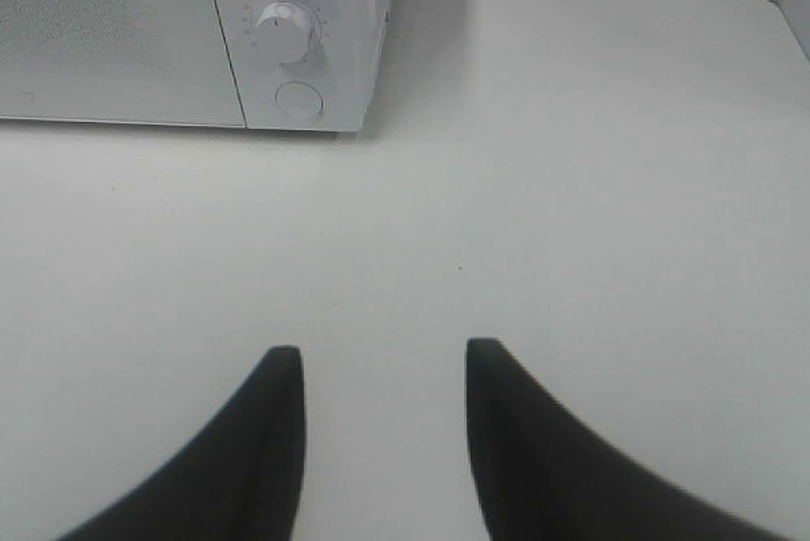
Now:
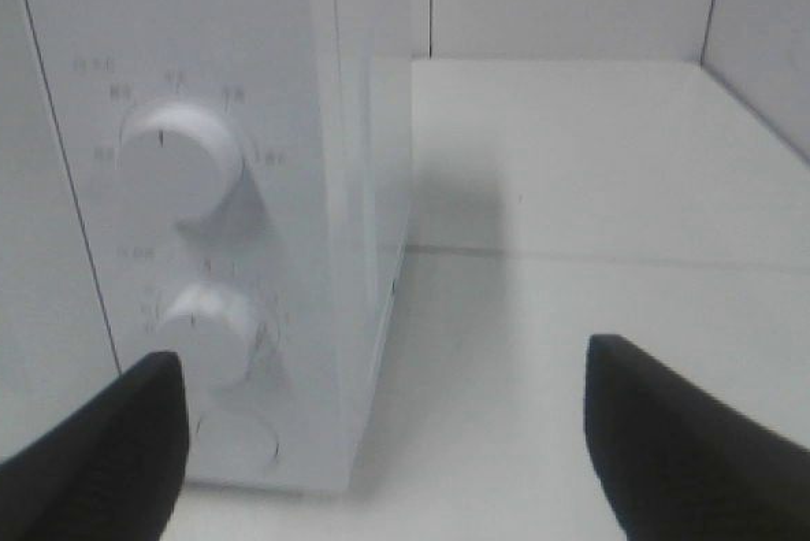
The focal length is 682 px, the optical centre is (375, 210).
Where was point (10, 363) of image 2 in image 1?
[162, 59]
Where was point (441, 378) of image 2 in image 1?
[420, 74]
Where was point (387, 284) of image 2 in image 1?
[383, 12]
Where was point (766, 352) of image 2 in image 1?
[640, 48]
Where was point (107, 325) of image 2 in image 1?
[220, 31]
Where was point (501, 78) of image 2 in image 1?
out of view
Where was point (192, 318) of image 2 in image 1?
[274, 20]
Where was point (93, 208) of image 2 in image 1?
out of view
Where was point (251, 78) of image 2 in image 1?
out of view
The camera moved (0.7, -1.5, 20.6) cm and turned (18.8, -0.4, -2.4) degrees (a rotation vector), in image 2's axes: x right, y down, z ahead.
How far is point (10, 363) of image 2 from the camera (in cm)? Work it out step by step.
In image 1: (162, 59)
Lens distortion: small
Without the rotation = (162, 59) rotated by (-18.8, 0.4, 2.4) degrees = (173, 277)
Disparity in x = 173 - 10 = 163 px
Pixels from centre = 173 - 375 = -202 px
Depth = (focal length * move right - pixels from centre * move ahead) / disparity = (682 * 0.7 - (-202) * 20.6) / 163 = (477.4 - (-4161.2)) / 163 = 4638.6 / 163 = 28.5 cm
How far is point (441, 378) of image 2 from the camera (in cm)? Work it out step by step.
In image 1: (420, 74)
Lens distortion: small
Without the rotation = (420, 74) rotated by (-18.8, 0.4, 2.4) degrees = (425, 302)
Disparity in y = 302 - 378 = -76 px
Pixels from centre = 302 - 210 = 92 px
Depth = (focal length * move down - pixels from centre * move ahead) / disparity = (682 * (-1.5) - 92 * 20.6) / (-76) = (-1023 - 1895.2) / (-76) = -2918.2 / (-76) = 38.4 cm
